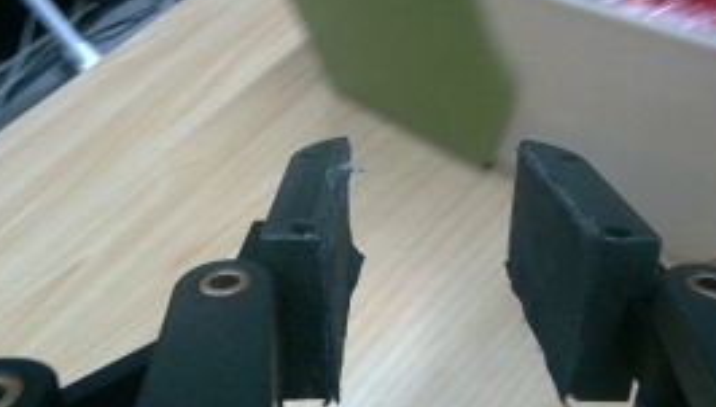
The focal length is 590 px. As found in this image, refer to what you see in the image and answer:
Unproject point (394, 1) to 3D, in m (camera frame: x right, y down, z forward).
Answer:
(0.014, -0.080, 0.226)

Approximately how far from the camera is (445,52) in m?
0.224

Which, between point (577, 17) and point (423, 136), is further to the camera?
point (423, 136)

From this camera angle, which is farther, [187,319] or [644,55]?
[644,55]

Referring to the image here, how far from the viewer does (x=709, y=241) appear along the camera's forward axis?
191mm

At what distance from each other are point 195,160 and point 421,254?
0.544 feet

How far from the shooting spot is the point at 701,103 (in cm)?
14.9

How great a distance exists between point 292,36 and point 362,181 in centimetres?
15.5

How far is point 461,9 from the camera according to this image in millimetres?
198

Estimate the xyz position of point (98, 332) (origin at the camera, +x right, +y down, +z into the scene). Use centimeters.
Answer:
(-13.0, 6.5, 30.1)

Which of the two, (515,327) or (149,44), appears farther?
(149,44)

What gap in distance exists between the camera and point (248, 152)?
1.135 feet

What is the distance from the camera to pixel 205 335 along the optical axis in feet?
0.211

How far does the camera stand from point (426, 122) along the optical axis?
0.926ft

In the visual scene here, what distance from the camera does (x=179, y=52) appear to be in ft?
1.449

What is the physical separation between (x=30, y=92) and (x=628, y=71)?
206.0 centimetres

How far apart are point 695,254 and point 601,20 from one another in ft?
0.319
